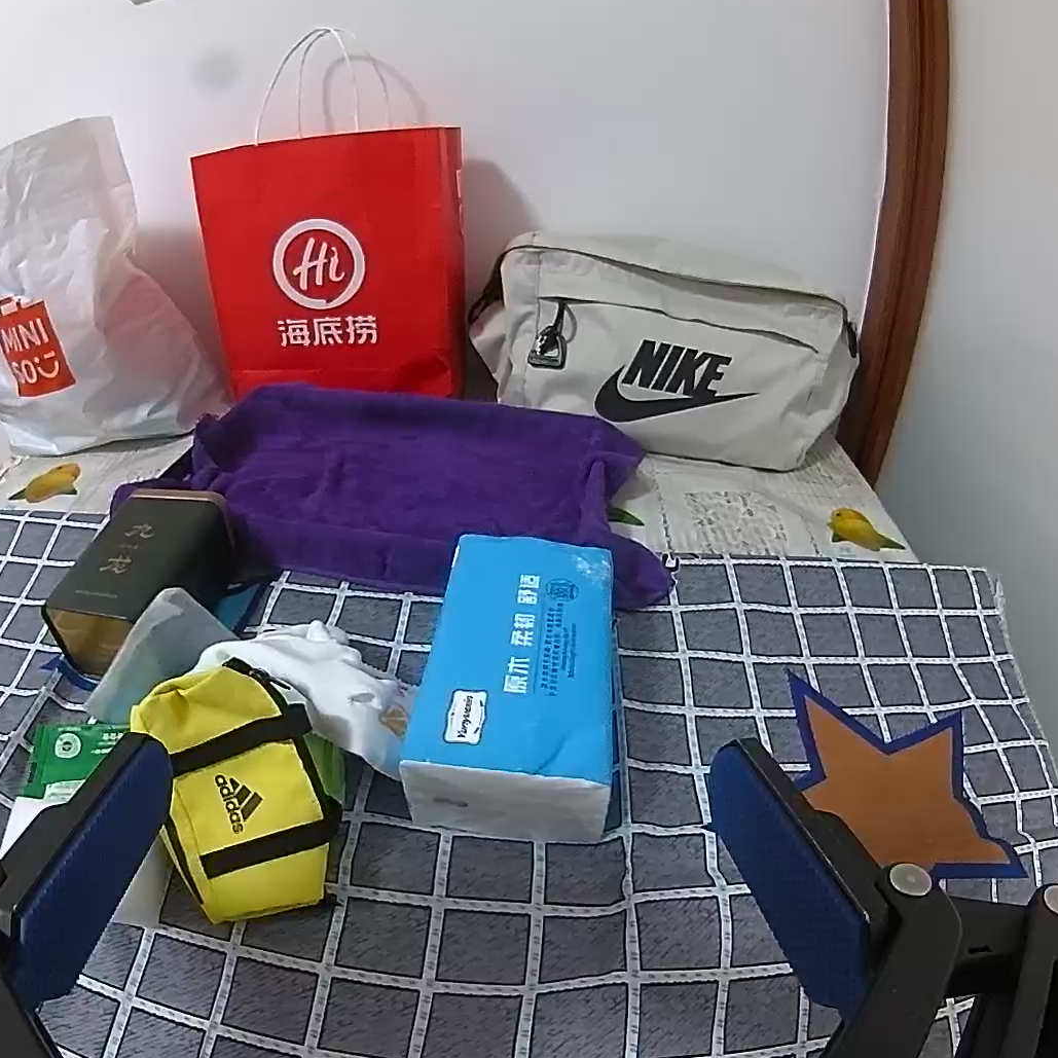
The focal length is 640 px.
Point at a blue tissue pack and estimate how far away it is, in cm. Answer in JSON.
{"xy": [510, 737], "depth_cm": 25.1}
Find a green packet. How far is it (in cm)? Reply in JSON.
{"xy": [65, 751], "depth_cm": 29.4}
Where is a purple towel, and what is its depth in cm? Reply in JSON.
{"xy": [362, 486], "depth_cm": 49.6}
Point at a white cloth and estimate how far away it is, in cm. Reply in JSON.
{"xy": [362, 709], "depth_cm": 27.1}
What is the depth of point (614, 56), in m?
0.465
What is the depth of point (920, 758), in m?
0.275
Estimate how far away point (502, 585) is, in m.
0.323
